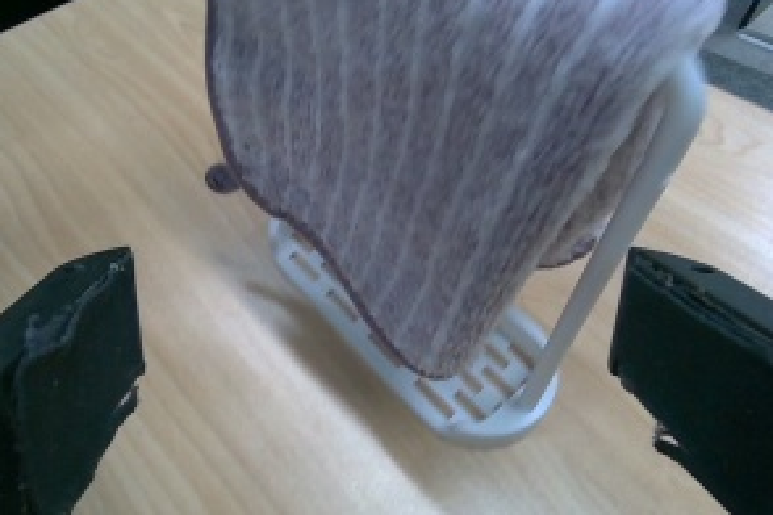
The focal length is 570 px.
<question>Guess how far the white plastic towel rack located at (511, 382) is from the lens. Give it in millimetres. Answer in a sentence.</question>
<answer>The range from the camera to the white plastic towel rack located at (511, 382) is 258 millimetres.</answer>
